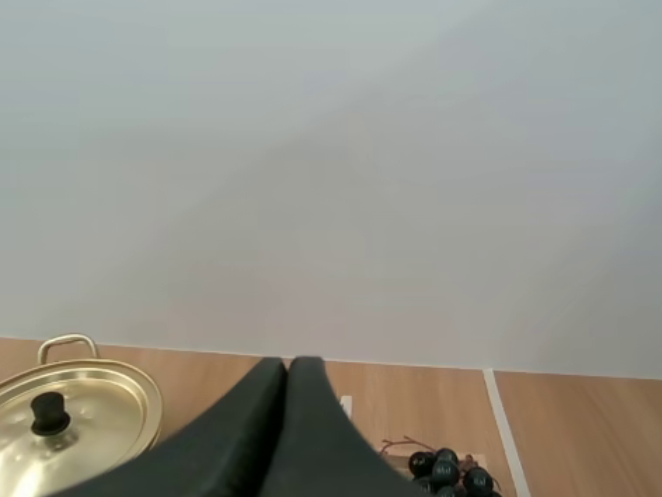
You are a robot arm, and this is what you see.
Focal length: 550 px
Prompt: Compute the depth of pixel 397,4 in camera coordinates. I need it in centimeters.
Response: 47.3 centimeters

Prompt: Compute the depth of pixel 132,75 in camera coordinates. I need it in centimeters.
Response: 52.0 centimeters

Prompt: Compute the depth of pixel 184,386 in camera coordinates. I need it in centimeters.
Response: 60.9 centimeters

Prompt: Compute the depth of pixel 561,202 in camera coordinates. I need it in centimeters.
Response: 54.6 centimeters

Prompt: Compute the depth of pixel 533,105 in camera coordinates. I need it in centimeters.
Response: 50.4 centimeters

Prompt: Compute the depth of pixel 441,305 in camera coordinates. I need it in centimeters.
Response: 61.1 centimeters

